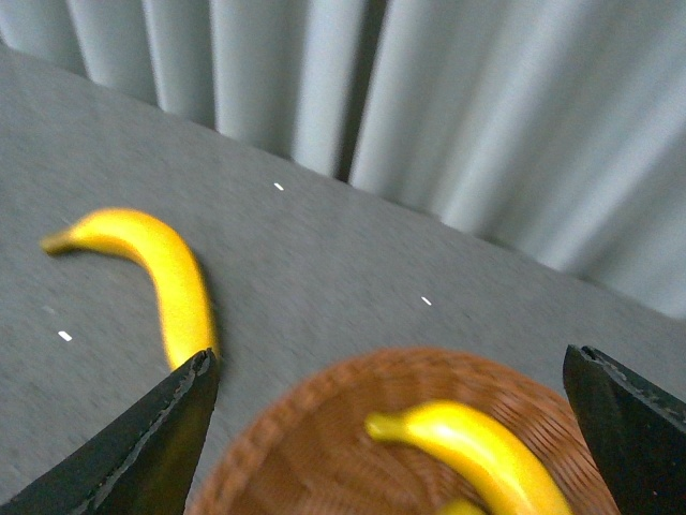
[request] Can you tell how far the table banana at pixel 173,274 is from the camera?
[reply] The depth is 314 mm.
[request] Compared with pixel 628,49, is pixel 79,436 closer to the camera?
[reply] yes
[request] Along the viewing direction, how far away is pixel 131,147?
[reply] 463 mm.
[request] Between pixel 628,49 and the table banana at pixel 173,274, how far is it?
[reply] It's about 398 mm.
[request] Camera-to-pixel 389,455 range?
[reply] Somewhere near 277 mm.
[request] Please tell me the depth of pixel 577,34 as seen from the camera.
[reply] Roughly 324 mm.
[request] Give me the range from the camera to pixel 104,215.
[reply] 348 mm.
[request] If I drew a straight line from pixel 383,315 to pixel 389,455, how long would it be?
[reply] It comes to 120 mm.
